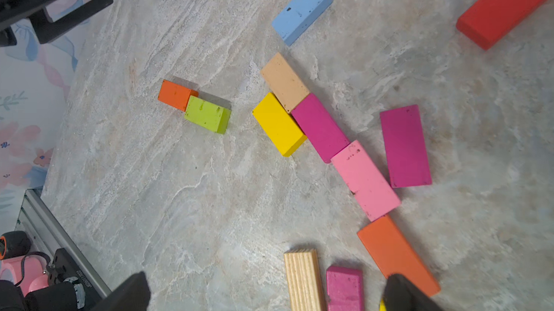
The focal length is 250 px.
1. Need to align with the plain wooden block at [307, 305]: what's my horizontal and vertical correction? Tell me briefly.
Roughly 0.032 meters to the right and 0.137 meters down.
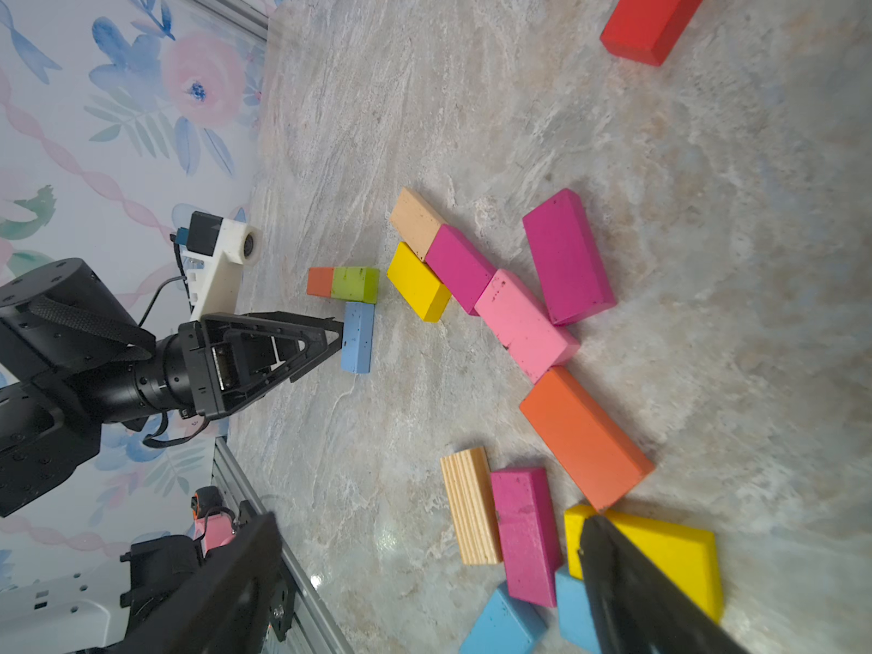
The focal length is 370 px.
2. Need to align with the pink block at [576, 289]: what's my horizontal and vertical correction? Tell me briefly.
Roughly 0.068 meters to the right and 0.022 meters up.
